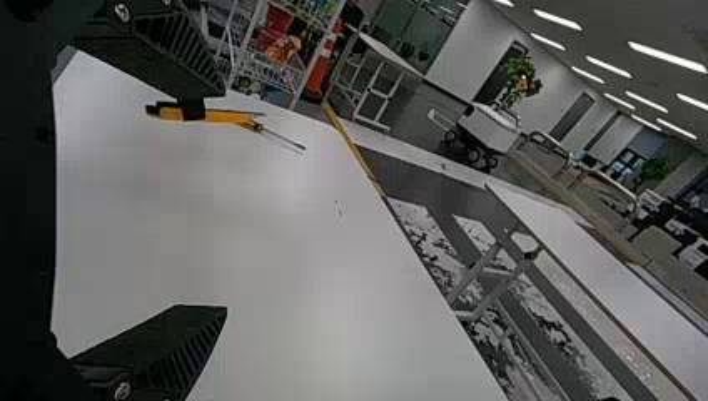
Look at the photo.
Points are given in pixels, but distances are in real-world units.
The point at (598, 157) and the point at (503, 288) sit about six hundred fifty-eight centimetres from each other.
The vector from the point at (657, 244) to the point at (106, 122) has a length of six hundred fifty-six centimetres.
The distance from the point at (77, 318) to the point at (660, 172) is eight hundred thirty-three centimetres.
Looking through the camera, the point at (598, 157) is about six hundred ninety-one centimetres away.
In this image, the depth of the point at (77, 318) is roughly thirty-one centimetres.
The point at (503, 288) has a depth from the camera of one hundred seventy-five centimetres.
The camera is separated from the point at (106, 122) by fifty-four centimetres.
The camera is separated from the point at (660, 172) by six hundred forty-three centimetres.
